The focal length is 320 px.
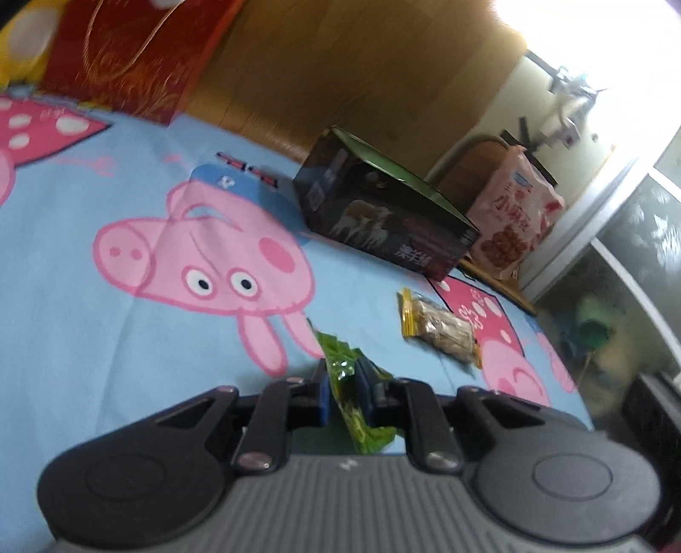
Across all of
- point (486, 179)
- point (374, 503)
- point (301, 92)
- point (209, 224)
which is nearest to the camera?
point (374, 503)

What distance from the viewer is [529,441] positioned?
0.059 m

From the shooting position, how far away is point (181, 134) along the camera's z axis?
0.287 m

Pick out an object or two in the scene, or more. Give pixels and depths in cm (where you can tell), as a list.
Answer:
- pink snack bag (511, 221): 50.3 cm
- green snack packet (362, 421)
- blue cartoon-pig sheet (85, 340): 10.4 cm

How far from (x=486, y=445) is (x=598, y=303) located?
2.526ft

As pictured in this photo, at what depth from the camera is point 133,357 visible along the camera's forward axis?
0.115m

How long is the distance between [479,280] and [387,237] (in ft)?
0.888

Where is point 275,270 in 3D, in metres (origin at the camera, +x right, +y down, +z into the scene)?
(-0.051, -0.015, 0.219)

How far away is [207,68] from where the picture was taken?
330 millimetres

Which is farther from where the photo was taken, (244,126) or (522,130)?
(522,130)

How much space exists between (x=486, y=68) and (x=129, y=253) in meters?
0.536

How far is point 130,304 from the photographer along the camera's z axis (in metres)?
0.131

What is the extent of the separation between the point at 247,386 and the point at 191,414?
0.069m

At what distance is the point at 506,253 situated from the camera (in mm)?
548

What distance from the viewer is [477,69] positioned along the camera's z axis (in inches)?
14.93

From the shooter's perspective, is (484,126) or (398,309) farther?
(484,126)

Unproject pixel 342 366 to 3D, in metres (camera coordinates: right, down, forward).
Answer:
(-0.003, 0.037, 0.153)

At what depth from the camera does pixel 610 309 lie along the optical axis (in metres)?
0.556
